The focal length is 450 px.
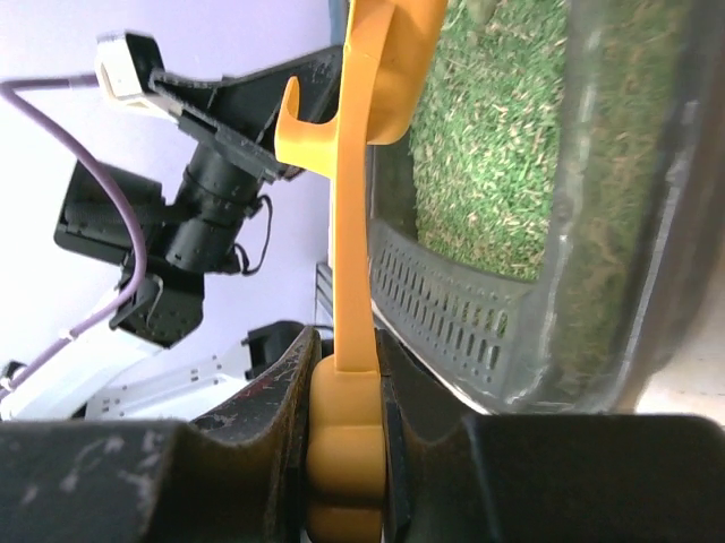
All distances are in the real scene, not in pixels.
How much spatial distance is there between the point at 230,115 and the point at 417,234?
0.175m

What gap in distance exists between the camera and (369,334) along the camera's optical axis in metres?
0.110

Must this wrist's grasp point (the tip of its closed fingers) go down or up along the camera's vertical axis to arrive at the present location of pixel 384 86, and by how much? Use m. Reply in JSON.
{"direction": "up", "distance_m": 0.086}

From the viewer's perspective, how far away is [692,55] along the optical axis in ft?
0.414

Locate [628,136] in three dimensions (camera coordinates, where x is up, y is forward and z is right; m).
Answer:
(0.043, 0.135, 0.082)

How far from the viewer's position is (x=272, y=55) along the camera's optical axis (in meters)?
0.710

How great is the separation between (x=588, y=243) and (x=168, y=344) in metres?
0.373

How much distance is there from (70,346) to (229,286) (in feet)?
1.309

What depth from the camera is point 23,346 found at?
2.370 feet

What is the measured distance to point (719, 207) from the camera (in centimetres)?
17.3

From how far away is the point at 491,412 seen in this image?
0.204 m

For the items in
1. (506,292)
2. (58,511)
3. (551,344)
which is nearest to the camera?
(58,511)

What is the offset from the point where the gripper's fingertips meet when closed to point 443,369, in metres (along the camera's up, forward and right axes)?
(-0.032, 0.096, 0.049)

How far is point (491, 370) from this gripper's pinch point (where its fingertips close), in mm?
89

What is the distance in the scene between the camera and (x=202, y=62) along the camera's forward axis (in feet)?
2.242

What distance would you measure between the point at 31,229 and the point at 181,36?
37.5cm

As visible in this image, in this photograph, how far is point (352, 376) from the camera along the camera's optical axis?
10.2 cm

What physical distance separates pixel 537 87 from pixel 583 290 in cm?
12.3

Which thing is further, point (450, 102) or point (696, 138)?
point (450, 102)

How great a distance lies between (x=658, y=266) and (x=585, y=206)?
3.0 centimetres

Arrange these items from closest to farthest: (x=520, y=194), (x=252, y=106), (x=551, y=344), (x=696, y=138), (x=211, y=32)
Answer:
(x=696, y=138) → (x=551, y=344) → (x=520, y=194) → (x=252, y=106) → (x=211, y=32)

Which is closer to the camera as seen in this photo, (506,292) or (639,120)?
(639,120)

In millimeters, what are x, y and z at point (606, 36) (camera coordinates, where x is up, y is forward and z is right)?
(70, 129, 72)

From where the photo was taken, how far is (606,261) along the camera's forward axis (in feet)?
0.480

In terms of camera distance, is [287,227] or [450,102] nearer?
[450,102]

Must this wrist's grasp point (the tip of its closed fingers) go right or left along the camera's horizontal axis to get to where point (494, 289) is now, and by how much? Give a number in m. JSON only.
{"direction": "right", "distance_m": 0.066}

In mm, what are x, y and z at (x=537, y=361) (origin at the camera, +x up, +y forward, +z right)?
(-32, 164, 65)
